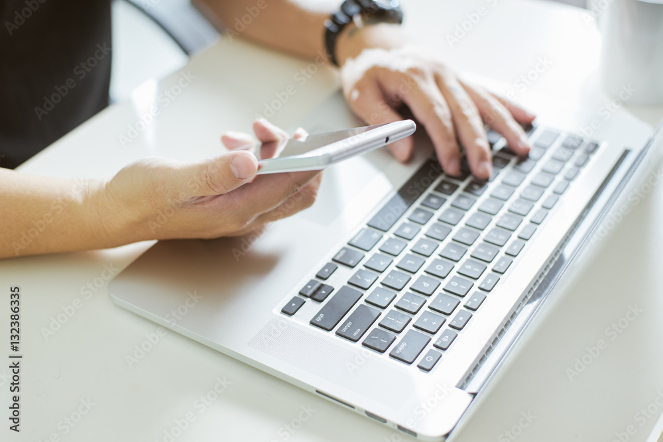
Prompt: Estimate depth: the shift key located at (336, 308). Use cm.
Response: Around 62 centimeters.

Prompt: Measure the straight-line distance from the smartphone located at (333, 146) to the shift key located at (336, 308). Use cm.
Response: Roughly 12 centimeters.

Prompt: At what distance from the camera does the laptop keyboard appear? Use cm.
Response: 66 centimeters or so.

